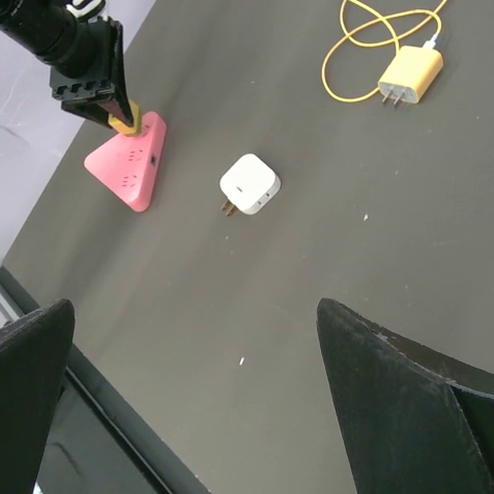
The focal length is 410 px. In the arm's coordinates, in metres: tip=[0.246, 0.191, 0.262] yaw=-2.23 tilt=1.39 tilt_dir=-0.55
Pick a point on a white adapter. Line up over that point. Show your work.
White adapter: pixel (250, 183)
Going straight down, the gripper lands at: (362, 394)
Gap right in the picture ≈ -0.078 m
Gap up in the picture ≈ 0.234 m
Picture right, in the arm's axes = (cos(yaw), sin(yaw)) = (cos(-2.23), sin(-2.23)) = (-0.612, -0.790)
Picture up, in the arm's axes = (-sin(yaw), cos(yaw)) = (0.790, -0.612)
Move = gap right * picture right + gap up * picture up = -0.078 * (-0.612, -0.790) + 0.234 * (0.790, -0.612) = (0.233, -0.082) m
Target = tip + move = (0.246, 0.191) + (0.233, -0.082) = (0.479, 0.109) m
Length of the move = sqrt(0.233^2 + (-0.082)^2) = 0.247 m
Lined up before the move (within 0.02 m)? 0.247 >= 0.02, so no
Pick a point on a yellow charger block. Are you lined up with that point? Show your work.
Yellow charger block: pixel (415, 66)
Going straight down, the gripper lands at: (362, 394)
Gap right in the picture ≈ 0.113 m
Gap up in the picture ≈ 0.286 m
Picture right, in the arm's axes = (cos(yaw), sin(yaw)) = (cos(-2.23), sin(-2.23)) = (-0.612, -0.790)
Picture up, in the arm's axes = (-sin(yaw), cos(yaw)) = (0.790, -0.612)
Move = gap right * picture right + gap up * picture up = 0.113 * (-0.612, -0.790) + 0.286 * (0.790, -0.612) = (0.157, -0.264) m
Target = tip + move = (0.246, 0.191) + (0.157, -0.264) = (0.403, -0.073) m
Length of the move = sqrt(0.157^2 + (-0.264)^2) = 0.307 m
Lined up (within 0.02 m)? 0.307 >= 0.02, so no
